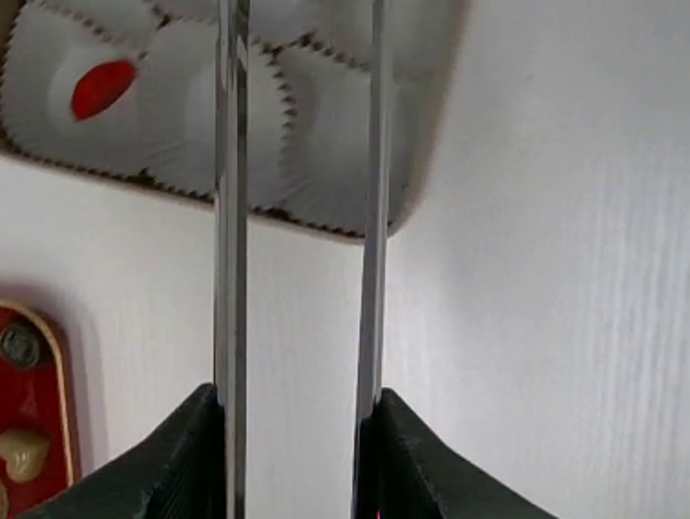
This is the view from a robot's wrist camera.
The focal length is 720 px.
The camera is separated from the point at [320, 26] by 28 cm.
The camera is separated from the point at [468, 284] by 31 cm.
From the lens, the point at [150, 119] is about 30 cm away.
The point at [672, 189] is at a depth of 29 cm.
